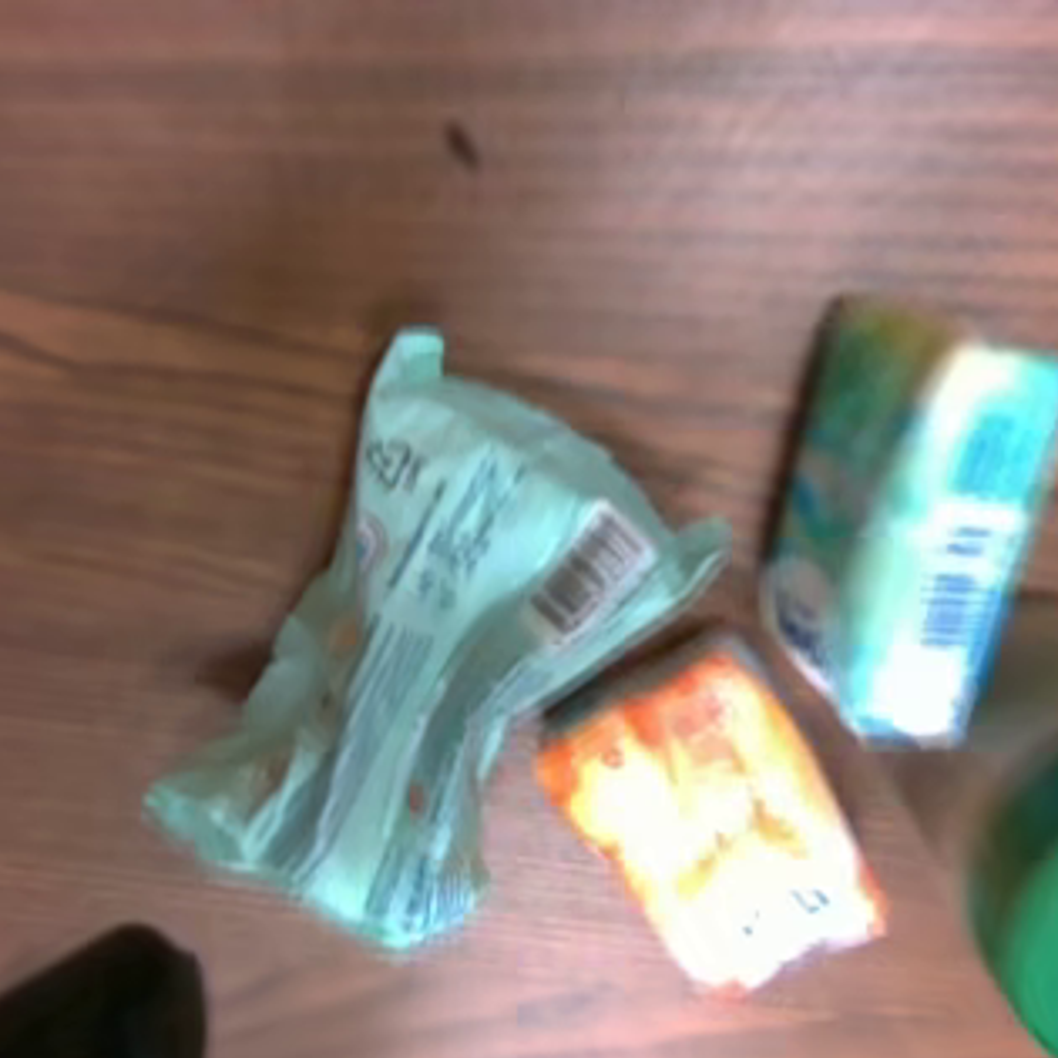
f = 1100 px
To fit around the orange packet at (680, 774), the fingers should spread 2.0 inches.
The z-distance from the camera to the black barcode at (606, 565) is 8.5 inches.
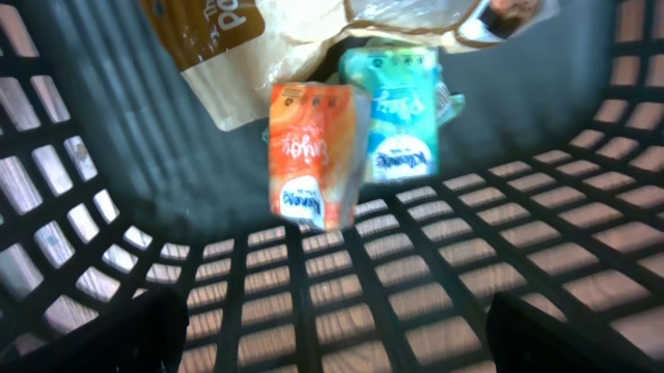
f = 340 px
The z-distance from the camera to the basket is 7.3 inches.
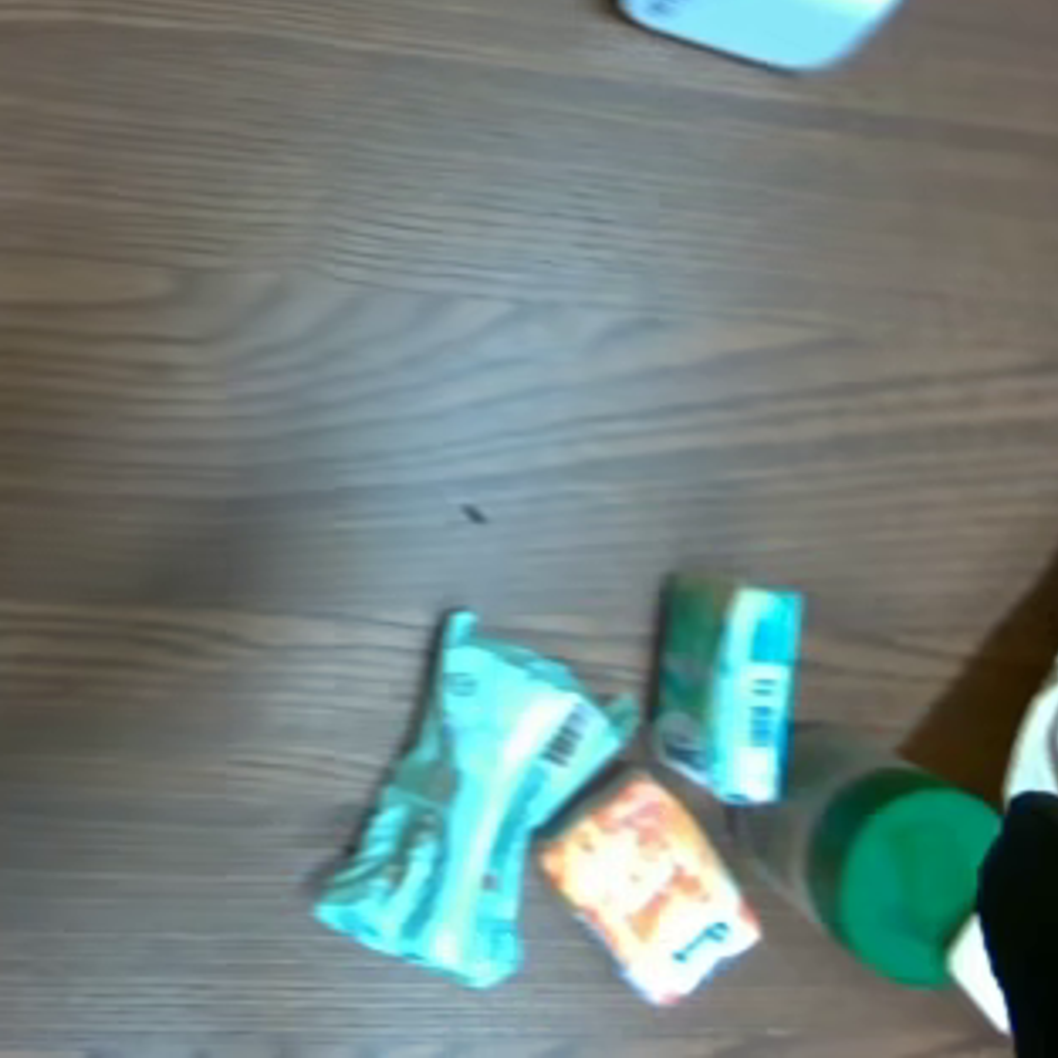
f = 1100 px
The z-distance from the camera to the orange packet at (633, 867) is 15.8 inches.
